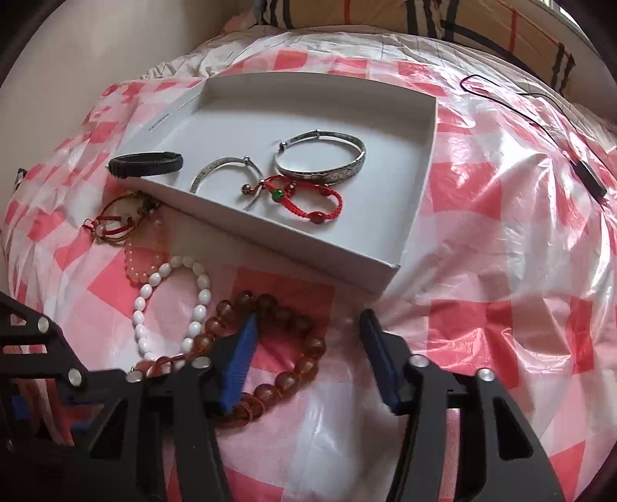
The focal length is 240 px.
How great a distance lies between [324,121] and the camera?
16.5 cm

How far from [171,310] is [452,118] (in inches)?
10.82

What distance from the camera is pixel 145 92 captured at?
314mm

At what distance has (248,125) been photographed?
0.573ft

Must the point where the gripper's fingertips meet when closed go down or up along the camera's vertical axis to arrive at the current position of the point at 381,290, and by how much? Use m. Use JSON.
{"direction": "up", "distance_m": 0.023}

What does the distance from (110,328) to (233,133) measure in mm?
171

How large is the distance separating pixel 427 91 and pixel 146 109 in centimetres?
32.7

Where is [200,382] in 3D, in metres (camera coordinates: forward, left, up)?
(0.061, 0.034, -0.038)

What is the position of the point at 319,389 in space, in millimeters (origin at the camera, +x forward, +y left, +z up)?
(85, -4, -52)

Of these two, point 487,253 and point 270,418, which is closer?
point 270,418

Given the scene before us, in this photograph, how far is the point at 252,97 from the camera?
195mm

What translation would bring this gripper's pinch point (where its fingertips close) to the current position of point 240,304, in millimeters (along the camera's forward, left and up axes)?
(-25, 33, 15)

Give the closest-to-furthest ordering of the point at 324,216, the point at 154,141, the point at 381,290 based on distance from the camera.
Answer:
the point at 381,290
the point at 324,216
the point at 154,141

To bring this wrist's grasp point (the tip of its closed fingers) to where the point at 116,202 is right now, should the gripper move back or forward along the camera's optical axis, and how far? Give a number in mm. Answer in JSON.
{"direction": "forward", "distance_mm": 22}

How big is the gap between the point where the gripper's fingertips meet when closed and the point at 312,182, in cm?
8.0

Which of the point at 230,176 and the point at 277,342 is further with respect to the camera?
the point at 230,176

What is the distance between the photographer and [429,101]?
13.4cm

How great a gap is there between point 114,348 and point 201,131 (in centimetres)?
19.1

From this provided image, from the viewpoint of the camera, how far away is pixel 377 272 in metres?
0.088

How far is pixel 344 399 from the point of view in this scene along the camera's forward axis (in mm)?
81

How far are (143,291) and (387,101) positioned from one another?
216 millimetres

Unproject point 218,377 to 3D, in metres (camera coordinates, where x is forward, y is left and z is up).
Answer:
(0.066, 0.029, -0.038)

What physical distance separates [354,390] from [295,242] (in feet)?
0.214

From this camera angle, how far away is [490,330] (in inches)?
3.43

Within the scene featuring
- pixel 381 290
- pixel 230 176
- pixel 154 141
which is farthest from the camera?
pixel 154 141

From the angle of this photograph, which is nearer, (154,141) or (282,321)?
(282,321)

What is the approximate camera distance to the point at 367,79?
0.144 m
